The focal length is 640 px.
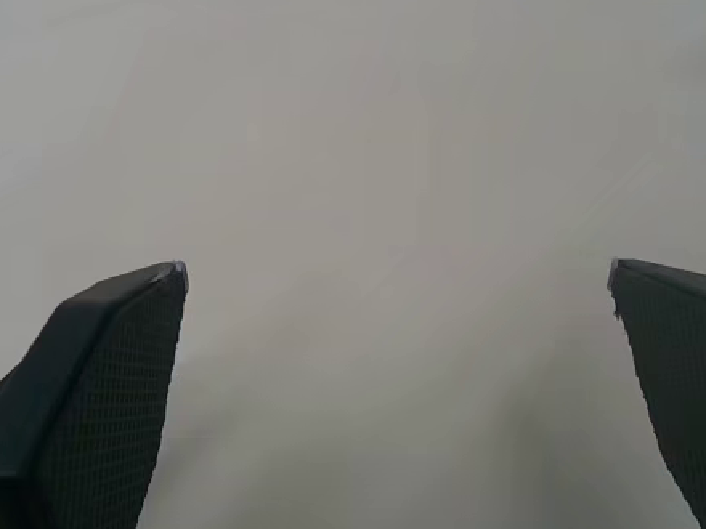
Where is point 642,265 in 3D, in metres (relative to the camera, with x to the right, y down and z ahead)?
(0.043, 0.000, 0.095)

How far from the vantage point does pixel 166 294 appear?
9.0 cm

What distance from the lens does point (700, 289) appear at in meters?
0.078

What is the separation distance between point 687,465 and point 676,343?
0.050 ft

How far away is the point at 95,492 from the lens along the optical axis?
0.068 metres

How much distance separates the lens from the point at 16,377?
0.064 m

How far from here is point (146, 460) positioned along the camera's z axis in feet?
0.272

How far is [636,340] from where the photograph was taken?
9.6 centimetres

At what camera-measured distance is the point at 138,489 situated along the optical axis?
79 mm

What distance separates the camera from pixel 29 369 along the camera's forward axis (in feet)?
0.213

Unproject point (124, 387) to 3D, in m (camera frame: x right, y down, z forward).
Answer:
(-0.027, 0.015, 0.077)

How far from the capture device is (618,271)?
98 millimetres

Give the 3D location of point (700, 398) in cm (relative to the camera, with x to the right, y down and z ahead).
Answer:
(4.3, 1.7, 8.0)
